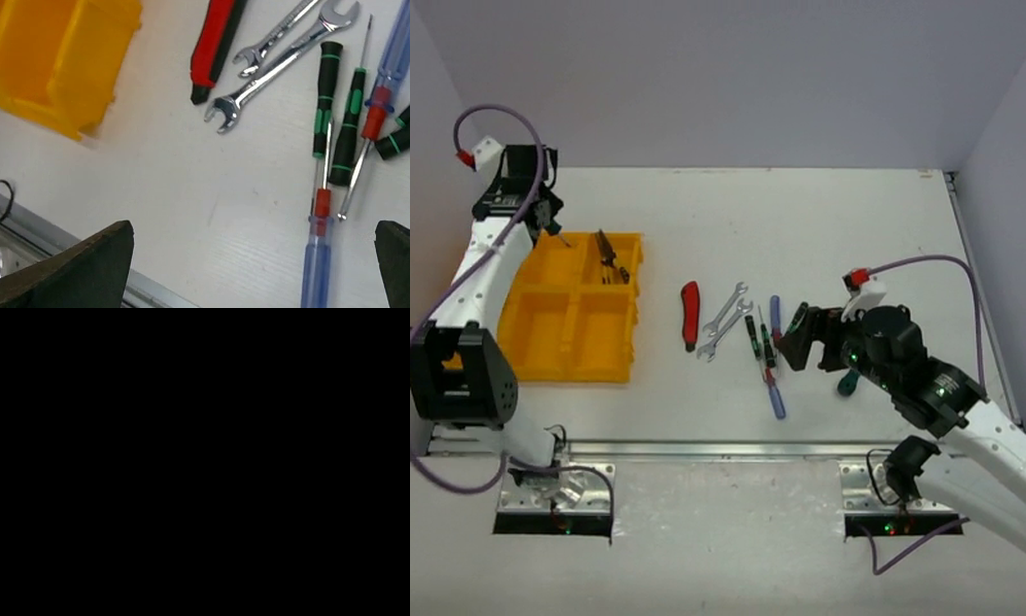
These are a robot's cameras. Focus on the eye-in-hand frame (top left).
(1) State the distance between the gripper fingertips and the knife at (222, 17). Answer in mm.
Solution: 291 millimetres
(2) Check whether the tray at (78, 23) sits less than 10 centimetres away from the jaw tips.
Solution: no
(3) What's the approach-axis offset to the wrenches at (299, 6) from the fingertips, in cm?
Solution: 27.6 centimetres
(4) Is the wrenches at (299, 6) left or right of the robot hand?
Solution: right
